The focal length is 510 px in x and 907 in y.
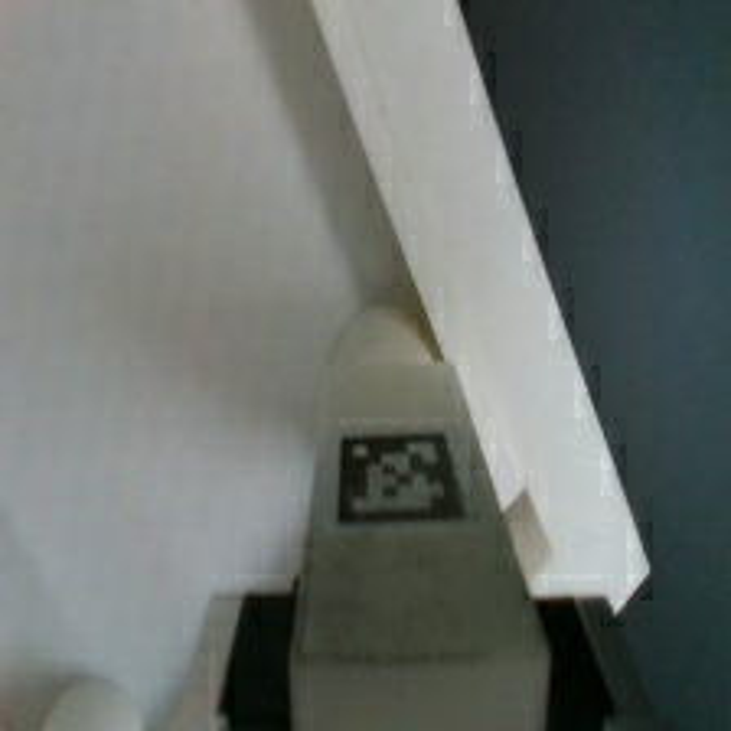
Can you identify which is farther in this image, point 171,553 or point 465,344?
point 171,553

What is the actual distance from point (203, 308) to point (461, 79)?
8.1 centimetres

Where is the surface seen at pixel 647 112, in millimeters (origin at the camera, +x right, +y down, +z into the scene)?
(79, -40, 148)

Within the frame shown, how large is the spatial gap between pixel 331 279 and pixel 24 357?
0.294 feet

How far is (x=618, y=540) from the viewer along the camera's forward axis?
0.449 ft

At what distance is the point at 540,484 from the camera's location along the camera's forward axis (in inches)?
5.24

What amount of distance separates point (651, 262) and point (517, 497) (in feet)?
0.202

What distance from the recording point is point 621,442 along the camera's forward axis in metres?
0.162

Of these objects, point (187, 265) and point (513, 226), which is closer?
point (513, 226)

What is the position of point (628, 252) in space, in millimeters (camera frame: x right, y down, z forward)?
(76, -18, 154)

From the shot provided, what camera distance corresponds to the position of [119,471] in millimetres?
155

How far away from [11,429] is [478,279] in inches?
5.37

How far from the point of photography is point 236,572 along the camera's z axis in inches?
6.34

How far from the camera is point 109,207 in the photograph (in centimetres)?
14.4

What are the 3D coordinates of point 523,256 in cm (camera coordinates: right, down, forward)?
(3.7, -1.4, 12.3)

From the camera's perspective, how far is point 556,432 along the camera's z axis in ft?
0.429

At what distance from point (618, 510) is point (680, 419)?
0.142 ft

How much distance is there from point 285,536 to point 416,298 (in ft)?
0.190

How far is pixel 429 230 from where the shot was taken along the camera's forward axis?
0.122 meters

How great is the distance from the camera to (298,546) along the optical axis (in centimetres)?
16.0

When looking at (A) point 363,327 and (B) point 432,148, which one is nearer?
(B) point 432,148
